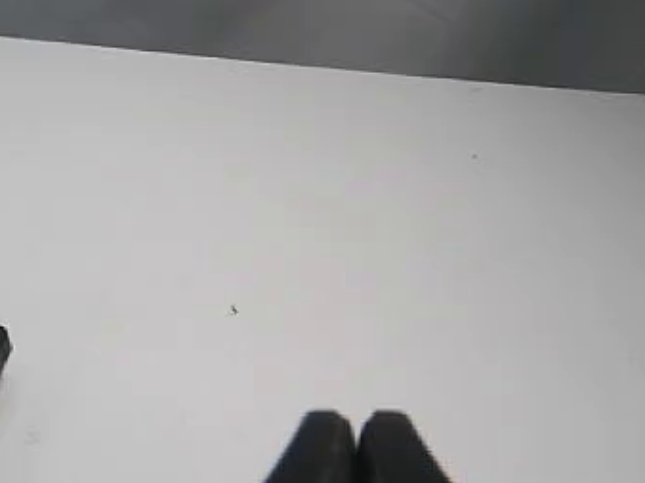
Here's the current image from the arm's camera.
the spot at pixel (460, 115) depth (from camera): 63.1 centimetres
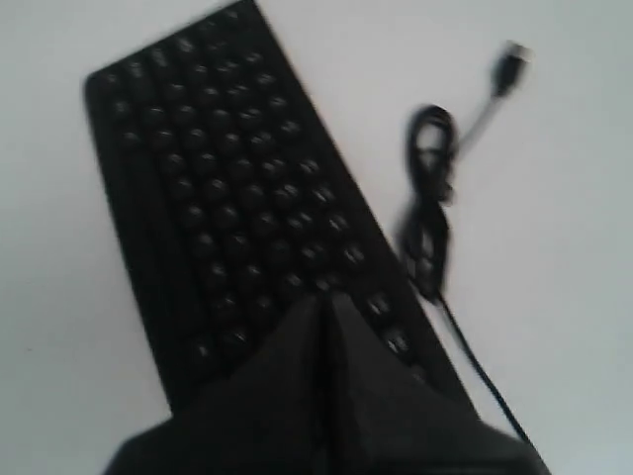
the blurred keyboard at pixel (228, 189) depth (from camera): 28.8 centimetres
